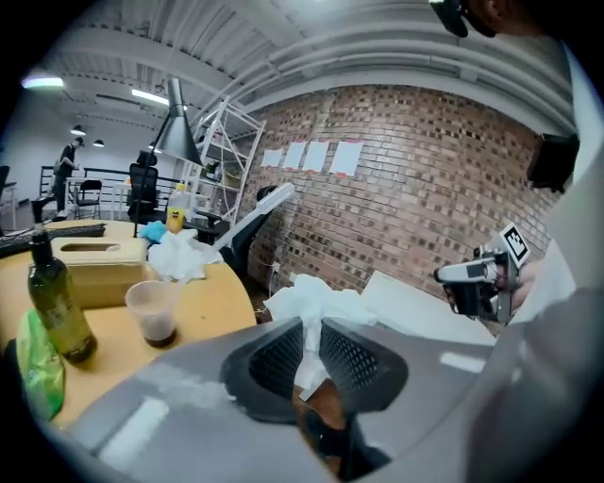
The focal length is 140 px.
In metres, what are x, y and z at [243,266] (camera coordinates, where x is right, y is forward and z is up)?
(-0.491, 1.061, -0.158)

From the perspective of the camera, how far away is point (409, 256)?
0.824m

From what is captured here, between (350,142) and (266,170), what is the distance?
0.973 metres

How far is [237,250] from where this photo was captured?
3.136ft

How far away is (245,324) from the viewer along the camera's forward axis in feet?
0.782

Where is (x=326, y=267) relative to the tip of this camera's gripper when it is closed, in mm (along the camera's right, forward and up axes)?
(151, 1033, -117)

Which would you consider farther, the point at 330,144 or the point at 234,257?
the point at 330,144

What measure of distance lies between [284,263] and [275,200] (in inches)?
47.59

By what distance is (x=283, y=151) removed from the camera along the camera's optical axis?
137.3 centimetres

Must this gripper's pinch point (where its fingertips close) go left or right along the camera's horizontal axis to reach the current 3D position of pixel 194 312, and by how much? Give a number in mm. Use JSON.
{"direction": "left", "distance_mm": 214}

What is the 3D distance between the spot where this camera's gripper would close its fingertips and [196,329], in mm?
220

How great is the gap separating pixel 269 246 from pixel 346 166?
105.9cm

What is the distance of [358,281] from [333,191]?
0.727m

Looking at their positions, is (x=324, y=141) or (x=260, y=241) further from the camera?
(x=260, y=241)

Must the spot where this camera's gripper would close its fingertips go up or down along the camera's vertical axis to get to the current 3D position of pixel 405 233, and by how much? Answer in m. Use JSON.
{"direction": "up", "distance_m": 0.140}

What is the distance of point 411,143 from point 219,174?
1979mm

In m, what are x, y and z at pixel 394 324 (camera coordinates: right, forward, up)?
(0.275, 0.369, -0.244)

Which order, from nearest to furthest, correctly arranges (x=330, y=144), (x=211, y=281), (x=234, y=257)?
(x=211, y=281), (x=234, y=257), (x=330, y=144)

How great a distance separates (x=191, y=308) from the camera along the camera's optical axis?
0.213m

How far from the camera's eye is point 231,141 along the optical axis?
201.4cm

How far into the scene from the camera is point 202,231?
697mm

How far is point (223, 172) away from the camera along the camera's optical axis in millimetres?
1472

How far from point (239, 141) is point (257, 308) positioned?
2.499 meters

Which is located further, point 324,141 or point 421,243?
point 324,141

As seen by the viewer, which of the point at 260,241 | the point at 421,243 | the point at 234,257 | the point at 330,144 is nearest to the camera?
the point at 421,243

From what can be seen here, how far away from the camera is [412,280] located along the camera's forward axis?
0.809 meters

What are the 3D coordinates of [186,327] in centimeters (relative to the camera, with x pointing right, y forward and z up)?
(-19.8, 17.5, -13.5)
